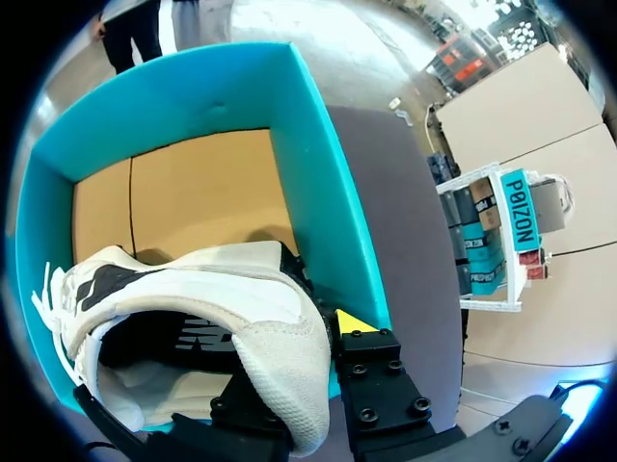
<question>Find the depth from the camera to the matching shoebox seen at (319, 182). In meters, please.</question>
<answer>0.155 m</answer>
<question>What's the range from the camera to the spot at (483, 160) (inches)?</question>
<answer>53.0 in</answer>
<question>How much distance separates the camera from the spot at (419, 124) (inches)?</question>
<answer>66.7 in</answer>
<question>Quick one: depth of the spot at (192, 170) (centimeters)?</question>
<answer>20.8 cm</answer>
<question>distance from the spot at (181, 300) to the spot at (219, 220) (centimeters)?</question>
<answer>17.2 cm</answer>
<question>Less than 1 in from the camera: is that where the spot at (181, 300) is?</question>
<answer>Nope</answer>
